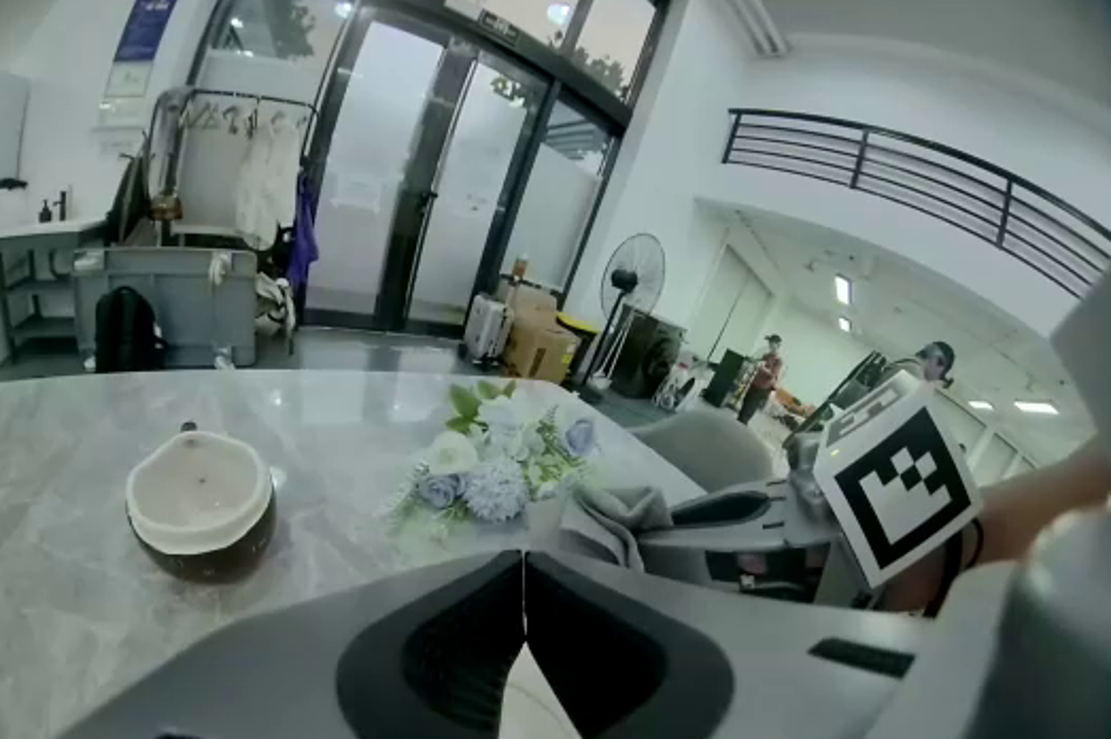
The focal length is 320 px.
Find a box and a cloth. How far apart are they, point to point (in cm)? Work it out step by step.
Box: pixel (540, 349), depth: about 247.6 cm
Cloth: pixel (597, 527), depth: about 20.0 cm
Difference in the image plane: about 45.7 cm
Depth difference = 247.6 - 20.0 = 227.6 cm
Straight-line distance = sqrt(difference in the image plane^2 + depth difference^2) = sqrt(45.7^2 + 227.6^2) = 232.1 cm
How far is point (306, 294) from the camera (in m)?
2.141
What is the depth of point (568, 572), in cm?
9.0
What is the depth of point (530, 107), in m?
2.159
